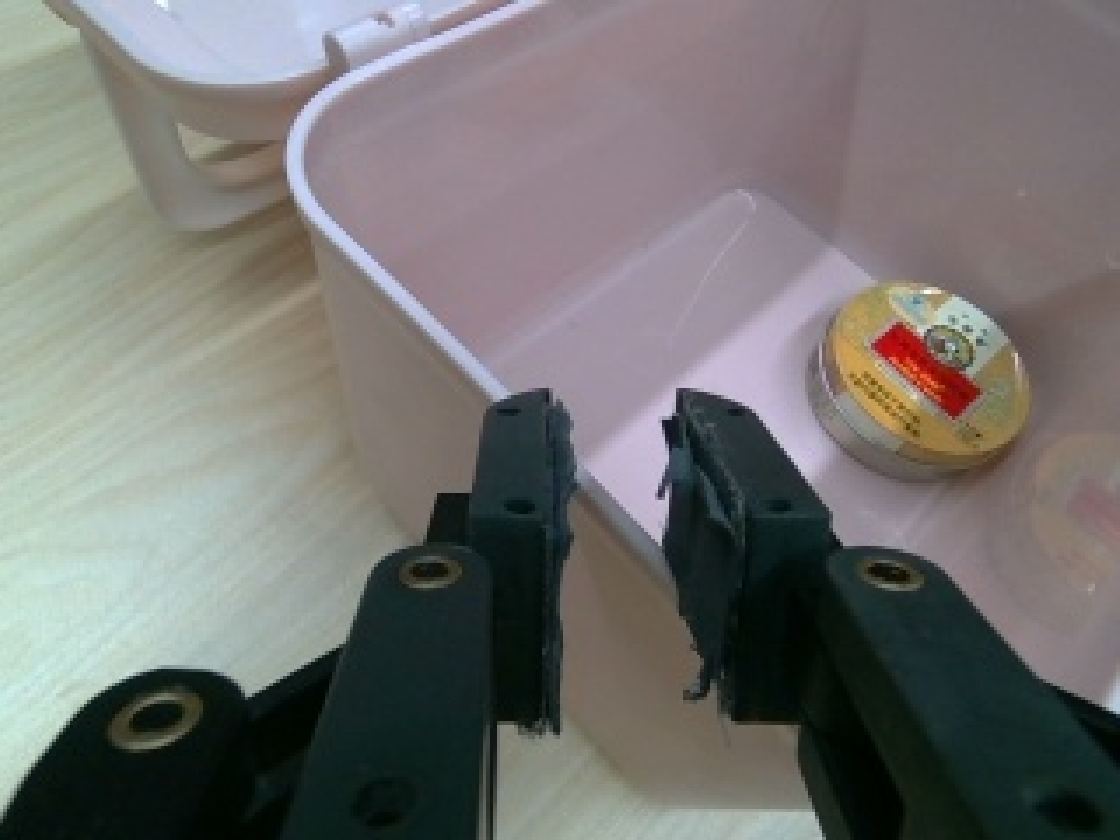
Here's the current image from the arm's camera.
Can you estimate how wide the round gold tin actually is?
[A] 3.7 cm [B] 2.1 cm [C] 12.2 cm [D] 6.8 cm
D
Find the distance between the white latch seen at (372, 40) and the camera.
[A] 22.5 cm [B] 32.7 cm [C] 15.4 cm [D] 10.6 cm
C
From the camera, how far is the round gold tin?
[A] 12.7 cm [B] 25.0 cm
B
